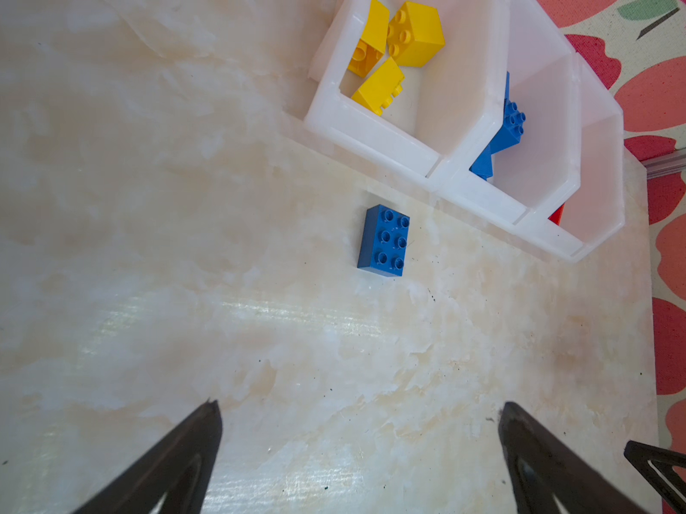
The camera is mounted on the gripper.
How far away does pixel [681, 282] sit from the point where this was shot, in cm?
I'd estimate 55.1 centimetres.
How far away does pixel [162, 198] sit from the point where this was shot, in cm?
I'd estimate 17.6 centimetres.
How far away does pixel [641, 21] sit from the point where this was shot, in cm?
I'd estimate 37.3 centimetres.
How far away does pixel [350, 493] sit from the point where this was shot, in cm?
I'd estimate 21.6 centimetres.
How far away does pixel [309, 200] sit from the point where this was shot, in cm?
I'd estimate 21.9 centimetres.
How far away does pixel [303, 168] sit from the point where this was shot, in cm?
I'd estimate 21.8 centimetres.
